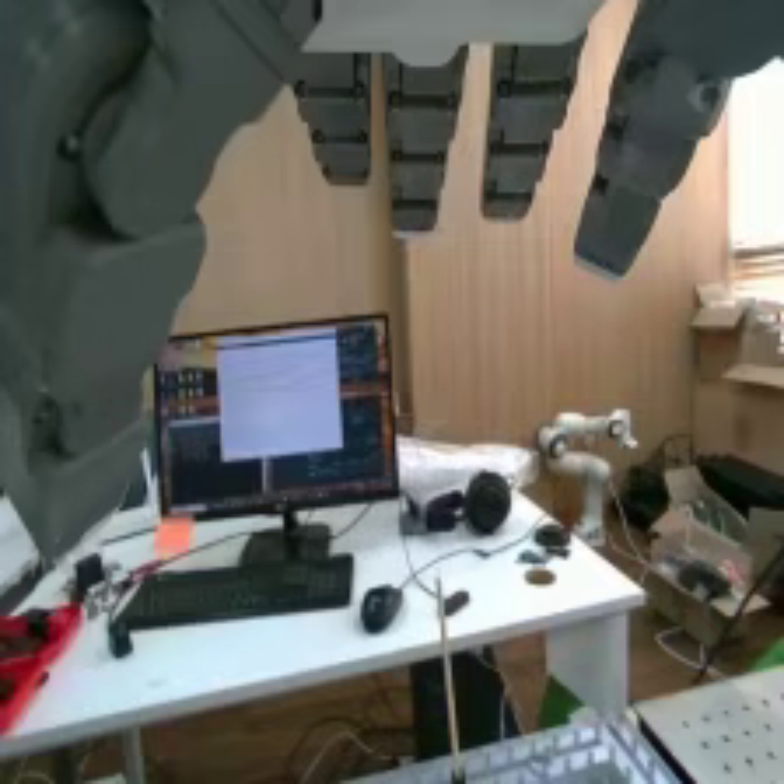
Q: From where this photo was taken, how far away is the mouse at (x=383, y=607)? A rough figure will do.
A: That's 32 in.
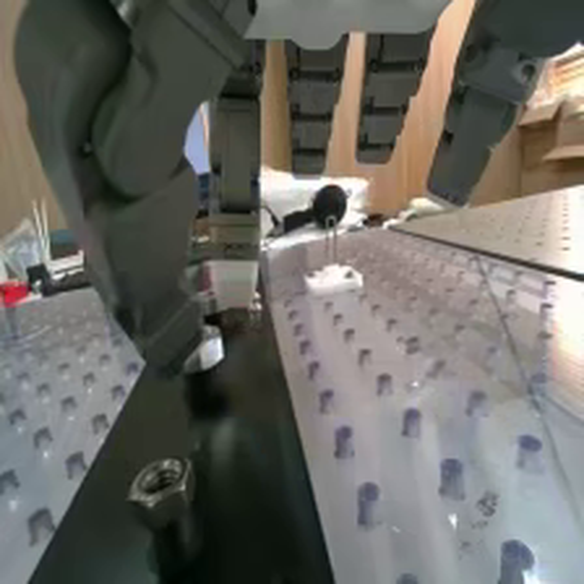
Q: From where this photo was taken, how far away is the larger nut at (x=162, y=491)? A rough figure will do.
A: That's 3 in.
